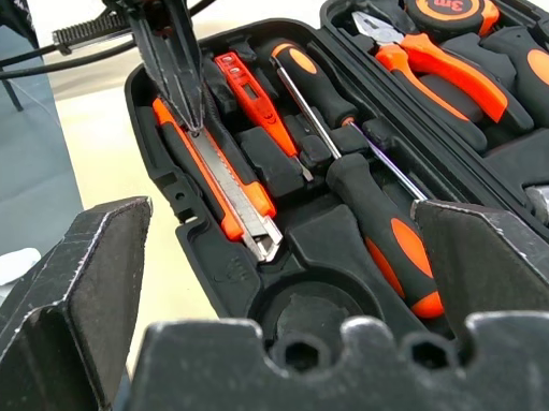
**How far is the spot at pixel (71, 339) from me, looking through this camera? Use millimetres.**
59 millimetres.

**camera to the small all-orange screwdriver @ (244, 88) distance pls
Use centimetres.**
27.4 centimetres.

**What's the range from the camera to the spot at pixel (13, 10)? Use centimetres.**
108.0 centimetres.

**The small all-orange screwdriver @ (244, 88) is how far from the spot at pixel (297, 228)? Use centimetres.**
11.1 centimetres.

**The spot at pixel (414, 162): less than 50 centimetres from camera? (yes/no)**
Yes.

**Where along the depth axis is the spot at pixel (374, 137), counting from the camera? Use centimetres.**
24.6 centimetres.

